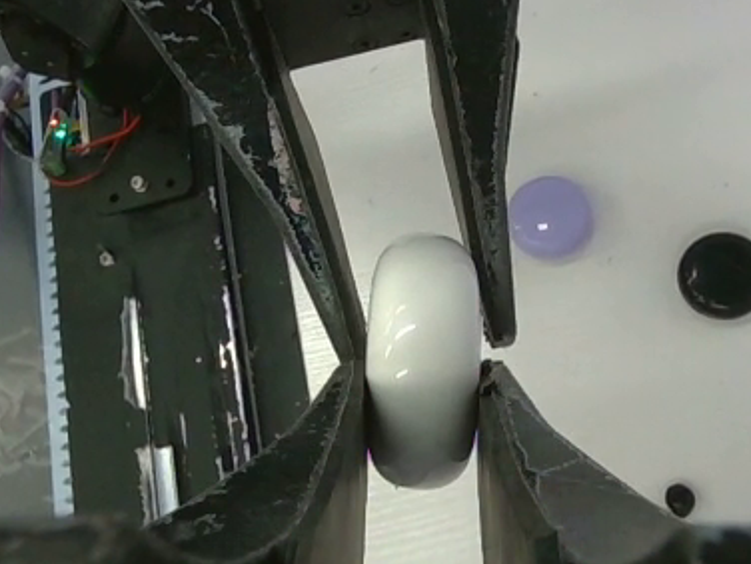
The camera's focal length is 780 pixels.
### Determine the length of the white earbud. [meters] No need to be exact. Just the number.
0.04

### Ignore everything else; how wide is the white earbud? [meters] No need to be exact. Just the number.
0.02

